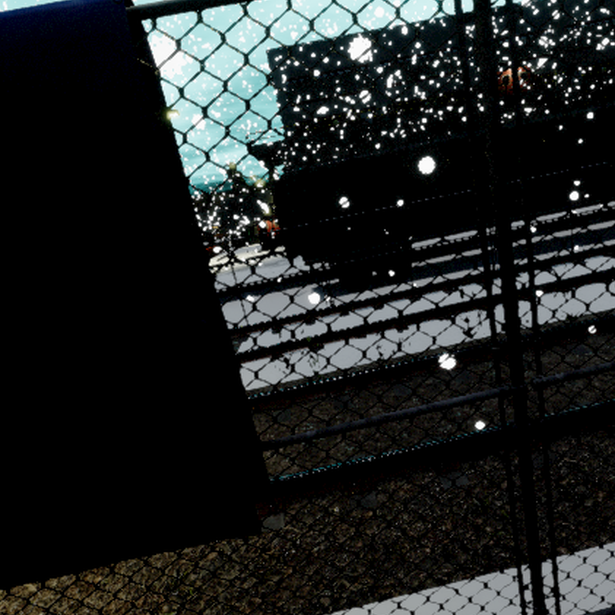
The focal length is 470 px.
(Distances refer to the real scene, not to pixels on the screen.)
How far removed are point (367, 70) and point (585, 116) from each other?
30.9 m

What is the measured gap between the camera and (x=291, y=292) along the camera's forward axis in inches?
688

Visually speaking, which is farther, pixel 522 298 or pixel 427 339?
pixel 522 298

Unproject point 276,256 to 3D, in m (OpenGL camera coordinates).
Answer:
(-1.89, 3.25, -31.95)

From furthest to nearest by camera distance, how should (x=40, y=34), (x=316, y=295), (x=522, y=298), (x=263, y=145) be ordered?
1. (x=263, y=145)
2. (x=522, y=298)
3. (x=316, y=295)
4. (x=40, y=34)

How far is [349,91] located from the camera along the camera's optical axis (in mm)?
41105

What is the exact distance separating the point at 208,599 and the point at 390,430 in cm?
231

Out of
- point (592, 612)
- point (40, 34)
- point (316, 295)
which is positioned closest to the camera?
point (40, 34)

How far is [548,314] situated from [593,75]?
147 ft

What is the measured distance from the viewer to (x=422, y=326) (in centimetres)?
786

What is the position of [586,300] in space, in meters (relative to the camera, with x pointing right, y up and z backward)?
(4.71, 0.11, -7.47)

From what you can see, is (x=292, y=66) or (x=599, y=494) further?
(x=292, y=66)

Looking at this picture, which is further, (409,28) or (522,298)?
(409,28)

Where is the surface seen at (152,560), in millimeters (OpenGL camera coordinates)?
(-1180, -1956, -3573)

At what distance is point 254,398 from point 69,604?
289 centimetres

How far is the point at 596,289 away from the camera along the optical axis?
776cm

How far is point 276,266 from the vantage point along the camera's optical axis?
84.1 feet

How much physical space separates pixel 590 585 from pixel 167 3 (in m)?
3.48

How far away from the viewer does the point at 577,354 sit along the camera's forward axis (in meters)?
5.38

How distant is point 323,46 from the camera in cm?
4047

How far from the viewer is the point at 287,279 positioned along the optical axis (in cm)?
1838

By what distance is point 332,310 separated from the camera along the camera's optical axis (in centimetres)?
1015

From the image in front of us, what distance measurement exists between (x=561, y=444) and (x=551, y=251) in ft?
41.1
